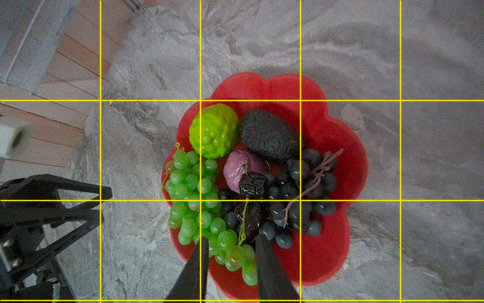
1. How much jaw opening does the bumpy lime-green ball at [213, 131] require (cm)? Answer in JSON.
{"value_cm": 6.2}
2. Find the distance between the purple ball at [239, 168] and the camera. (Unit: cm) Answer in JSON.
{"value_cm": 20.1}
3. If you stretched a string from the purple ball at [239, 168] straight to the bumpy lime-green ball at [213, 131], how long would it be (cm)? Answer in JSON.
{"value_cm": 5.3}
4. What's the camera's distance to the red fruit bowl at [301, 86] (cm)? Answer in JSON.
{"value_cm": 20.0}
